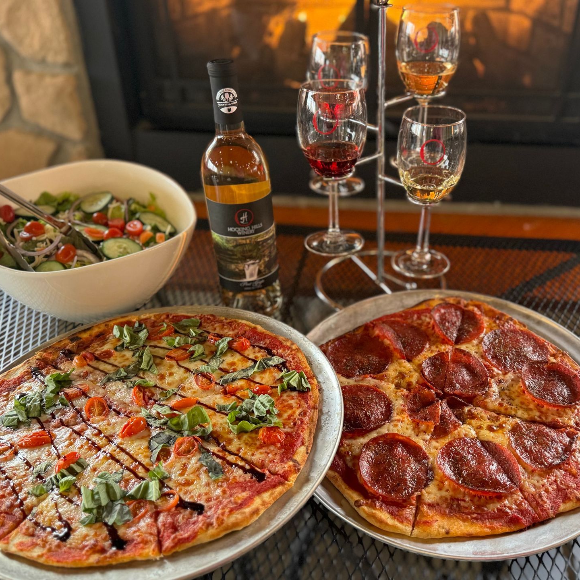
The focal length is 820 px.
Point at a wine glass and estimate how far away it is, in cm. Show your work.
Position in the image: (333, 150)
Edge pixels: (331, 79), (334, 255)
Apparent span = √((334 − 331)² + (255 − 79)²) = 176 px
Actual span ≈ 18.9 cm
Depth = focal length × actual span ÷ apparent span = 820 × 18.9 ÷ 176 = 88.1 cm
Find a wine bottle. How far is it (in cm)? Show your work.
Position in the image: (239, 203)
Edge pixels: (218, 59), (255, 311)
Apparent span = √((255 − 218)² + (311 − 59)²) = 255 px
Actual span ≈ 27.7 cm
Depth = focal length × actual span ÷ apparent span = 820 × 27.7 ÷ 255 = 89.1 cm
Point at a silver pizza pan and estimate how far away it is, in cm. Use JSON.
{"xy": [543, 529], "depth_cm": 71.3}
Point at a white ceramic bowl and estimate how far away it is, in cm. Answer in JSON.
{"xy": [94, 278], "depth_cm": 86.0}
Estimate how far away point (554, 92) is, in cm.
123.4
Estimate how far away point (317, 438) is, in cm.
74.4
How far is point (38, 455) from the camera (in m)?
0.734
